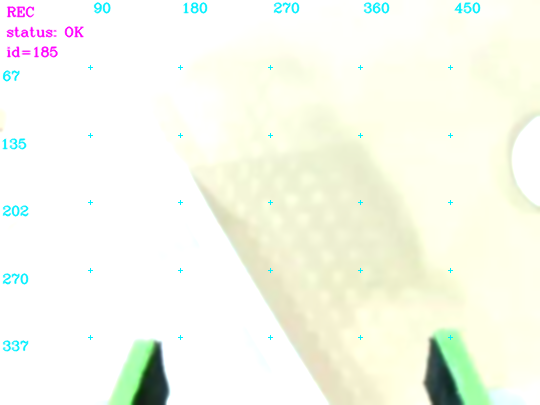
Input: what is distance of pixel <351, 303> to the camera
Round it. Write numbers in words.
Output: Twenty-four centimetres.
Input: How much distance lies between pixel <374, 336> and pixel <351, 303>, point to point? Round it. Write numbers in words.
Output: Two centimetres.
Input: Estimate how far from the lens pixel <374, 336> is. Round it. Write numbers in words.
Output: Twenty-four centimetres.
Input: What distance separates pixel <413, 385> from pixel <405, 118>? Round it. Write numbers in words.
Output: Fifteen centimetres.
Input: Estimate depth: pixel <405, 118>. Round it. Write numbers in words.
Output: Twenty-five centimetres.
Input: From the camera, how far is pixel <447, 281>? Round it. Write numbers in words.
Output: Twenty-four centimetres.
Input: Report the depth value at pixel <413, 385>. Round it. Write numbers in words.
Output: Twenty-three centimetres.
